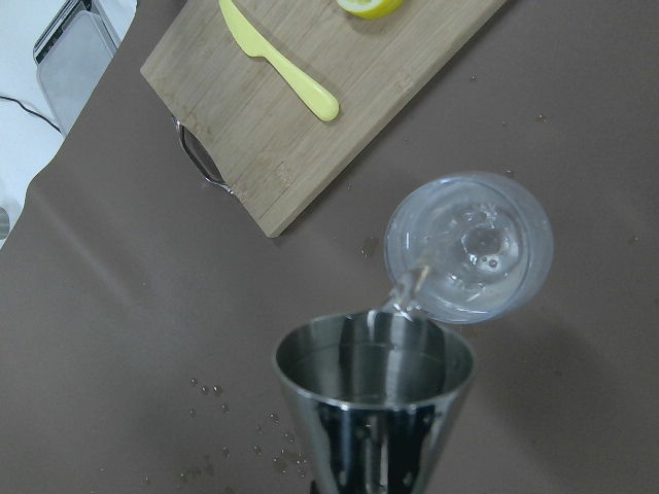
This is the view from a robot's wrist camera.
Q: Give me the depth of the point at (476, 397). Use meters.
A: 0.396
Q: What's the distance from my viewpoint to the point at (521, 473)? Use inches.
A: 15.1
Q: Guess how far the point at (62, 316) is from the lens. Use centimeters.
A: 61.3
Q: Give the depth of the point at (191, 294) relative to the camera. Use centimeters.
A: 51.9
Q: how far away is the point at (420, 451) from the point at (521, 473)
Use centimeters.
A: 24.3
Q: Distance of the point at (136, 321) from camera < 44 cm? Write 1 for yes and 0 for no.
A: 0
